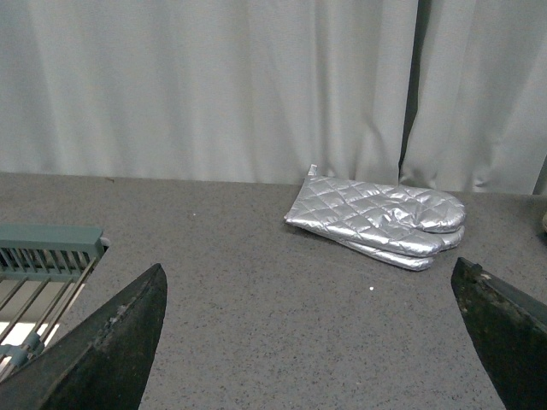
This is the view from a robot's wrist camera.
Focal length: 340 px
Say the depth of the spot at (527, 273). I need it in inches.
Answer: Its depth is about 18.7 in.
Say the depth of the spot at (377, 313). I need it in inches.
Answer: Its depth is about 16.1 in.
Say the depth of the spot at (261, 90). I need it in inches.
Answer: Its depth is about 22.0 in.
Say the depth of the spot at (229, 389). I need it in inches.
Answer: Its depth is about 12.9 in.
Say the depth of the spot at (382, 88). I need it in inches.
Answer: Its depth is about 21.0 in.
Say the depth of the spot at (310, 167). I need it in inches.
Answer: Its depth is about 24.2 in.
